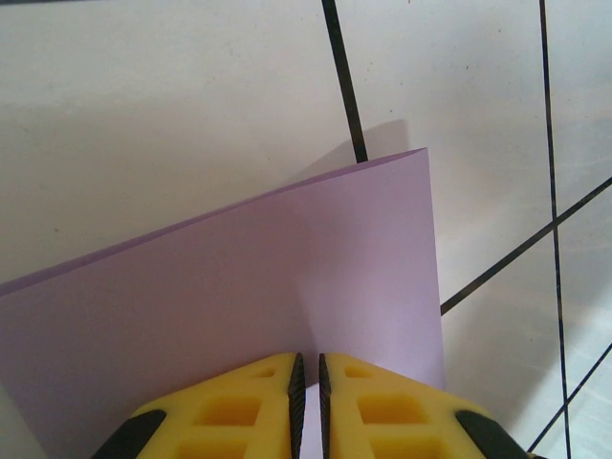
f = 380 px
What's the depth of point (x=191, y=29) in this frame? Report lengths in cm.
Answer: Depth: 7.1 cm.
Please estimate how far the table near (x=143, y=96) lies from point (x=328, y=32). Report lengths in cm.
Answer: About 4.5 cm, straight-line.
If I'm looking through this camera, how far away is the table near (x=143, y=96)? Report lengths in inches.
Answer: Depth: 2.7 in.
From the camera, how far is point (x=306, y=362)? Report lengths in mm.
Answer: The camera is 94 mm from point (x=306, y=362).
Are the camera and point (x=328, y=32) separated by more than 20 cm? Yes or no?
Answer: No.
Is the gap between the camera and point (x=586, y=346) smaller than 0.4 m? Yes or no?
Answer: Yes.
